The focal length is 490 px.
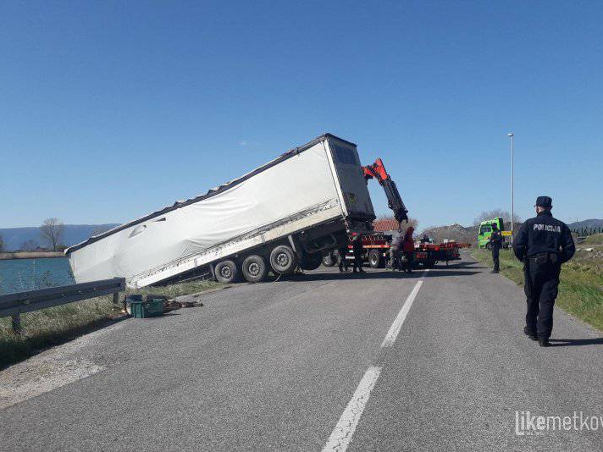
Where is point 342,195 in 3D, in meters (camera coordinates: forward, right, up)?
(15.51, 1.30, 0.98)

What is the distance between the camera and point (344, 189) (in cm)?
1575

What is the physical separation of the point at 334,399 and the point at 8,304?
545 centimetres

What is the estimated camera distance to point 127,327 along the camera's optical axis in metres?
8.44

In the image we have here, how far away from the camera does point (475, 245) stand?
7003cm

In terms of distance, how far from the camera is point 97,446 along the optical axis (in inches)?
139

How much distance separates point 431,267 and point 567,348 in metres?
16.7

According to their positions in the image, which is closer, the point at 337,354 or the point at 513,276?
the point at 337,354

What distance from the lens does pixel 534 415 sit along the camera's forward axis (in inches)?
152

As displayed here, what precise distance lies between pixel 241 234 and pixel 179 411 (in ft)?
41.5

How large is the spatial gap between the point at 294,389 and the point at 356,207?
12229mm

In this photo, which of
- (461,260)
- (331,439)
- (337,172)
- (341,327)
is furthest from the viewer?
(461,260)

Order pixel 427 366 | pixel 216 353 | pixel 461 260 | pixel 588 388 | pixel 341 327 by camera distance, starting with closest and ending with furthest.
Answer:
pixel 588 388
pixel 427 366
pixel 216 353
pixel 341 327
pixel 461 260

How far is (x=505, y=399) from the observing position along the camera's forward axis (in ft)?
13.8

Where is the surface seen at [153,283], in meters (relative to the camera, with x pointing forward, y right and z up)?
(18.03, -5.46, -2.14)

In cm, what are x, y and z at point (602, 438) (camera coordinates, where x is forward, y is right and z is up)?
(342, 209, -147)

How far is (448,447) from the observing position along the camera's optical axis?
10.9 ft

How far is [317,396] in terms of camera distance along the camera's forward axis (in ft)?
14.3

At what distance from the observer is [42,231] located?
2117 inches

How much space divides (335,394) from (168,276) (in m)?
14.2

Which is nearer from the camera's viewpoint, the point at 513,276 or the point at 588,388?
the point at 588,388

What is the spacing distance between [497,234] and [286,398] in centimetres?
1587

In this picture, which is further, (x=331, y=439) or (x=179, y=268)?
(x=179, y=268)
